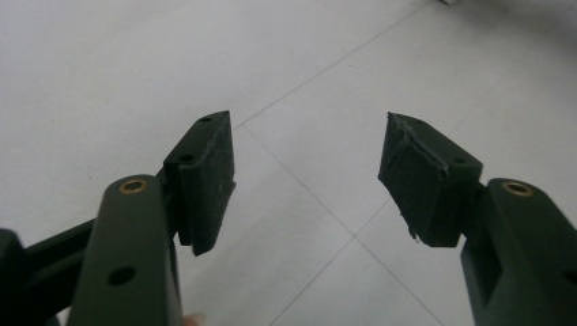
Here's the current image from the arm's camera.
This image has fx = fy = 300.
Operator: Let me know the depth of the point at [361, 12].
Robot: 24.4 cm.
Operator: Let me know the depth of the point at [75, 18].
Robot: 20.5 cm.
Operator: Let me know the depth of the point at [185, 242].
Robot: 8.5 cm.
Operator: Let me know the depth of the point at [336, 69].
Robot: 20.9 cm.
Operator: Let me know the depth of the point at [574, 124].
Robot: 21.0 cm.
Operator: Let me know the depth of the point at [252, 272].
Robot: 13.8 cm.
